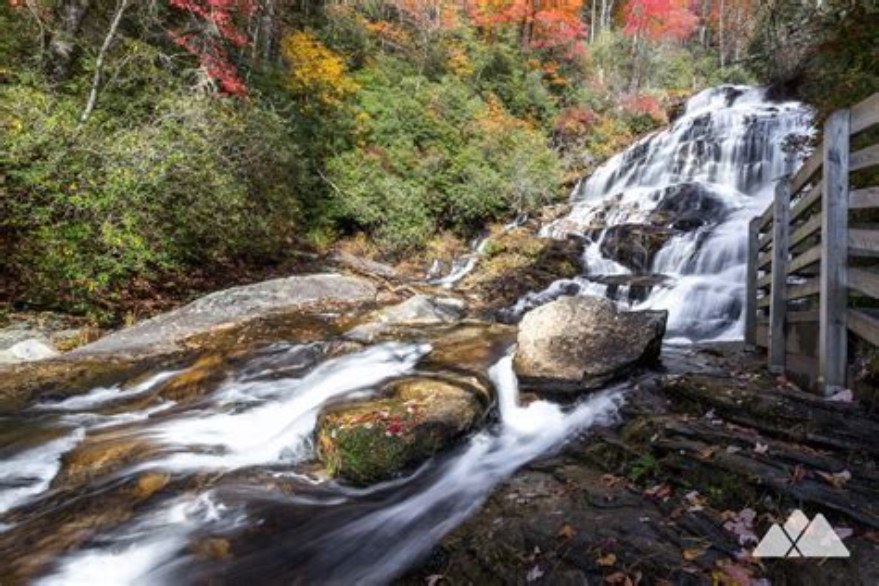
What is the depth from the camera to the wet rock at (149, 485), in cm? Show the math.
Edge pixels: (133, 495), (167, 473)
Real span parallel to the image plane ≈ 32.5 cm
Span in pixels = sqrt((167 - 133)^2 + (495 - 473)^2) = 40 px
Focal length ≈ 530 px
Distance = focal length * real span / span in pixels = 530 * 32.5 / 40 = 430.6 cm
